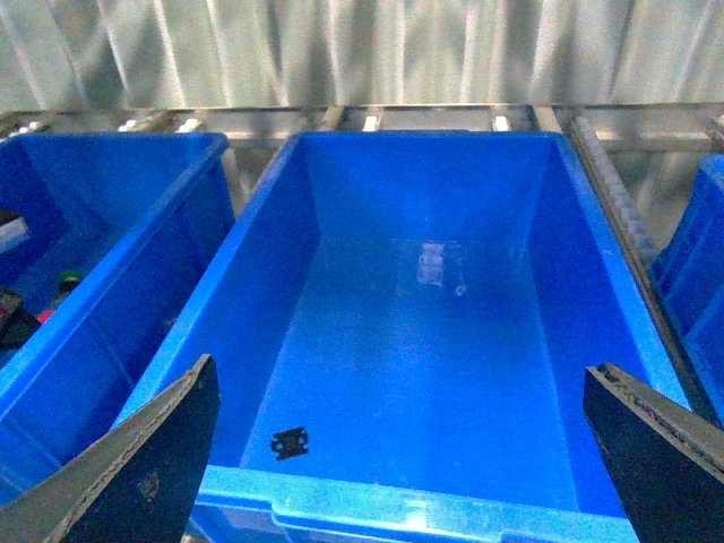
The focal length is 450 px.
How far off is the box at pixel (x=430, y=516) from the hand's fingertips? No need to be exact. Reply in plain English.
Looks like 16 cm.

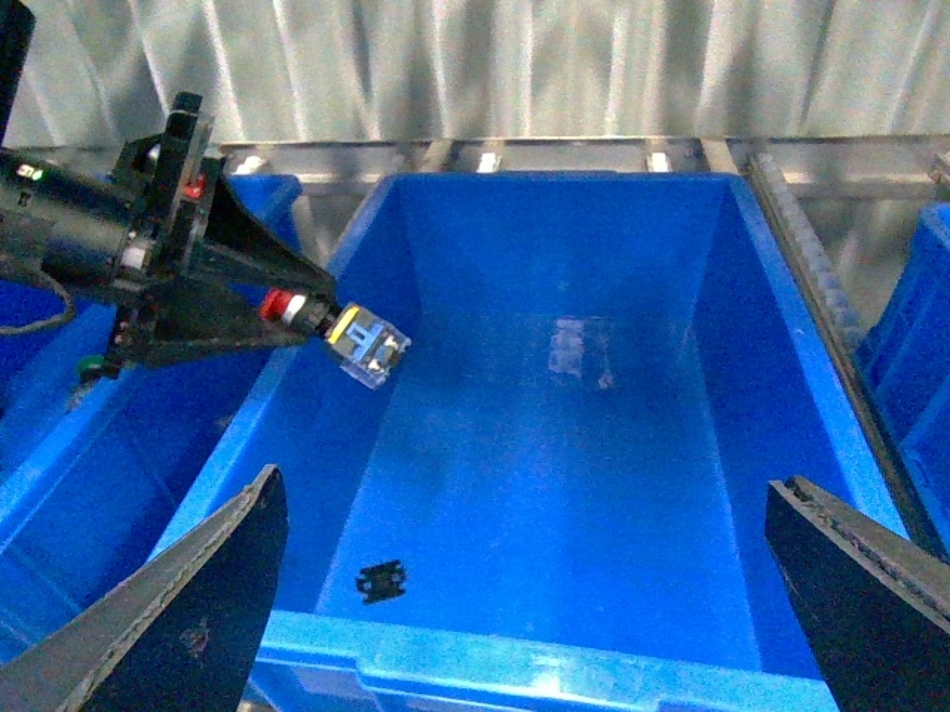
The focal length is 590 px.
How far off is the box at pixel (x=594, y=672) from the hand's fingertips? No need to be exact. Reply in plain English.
Looks like 16 cm.

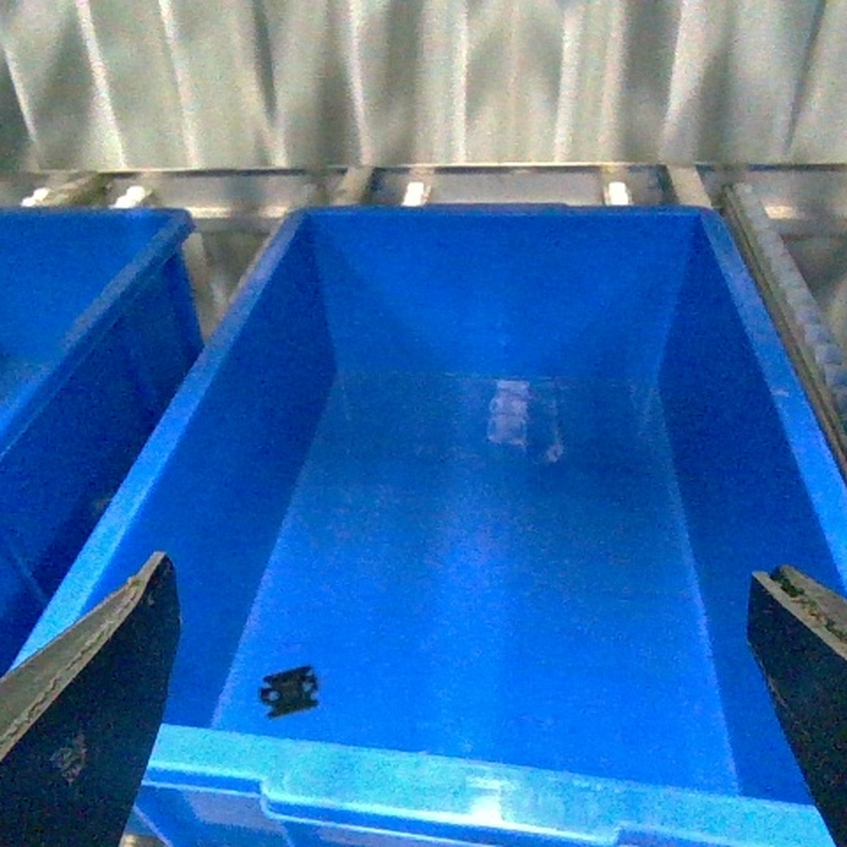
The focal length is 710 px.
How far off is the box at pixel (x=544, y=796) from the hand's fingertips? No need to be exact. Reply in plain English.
Looks like 16 cm.

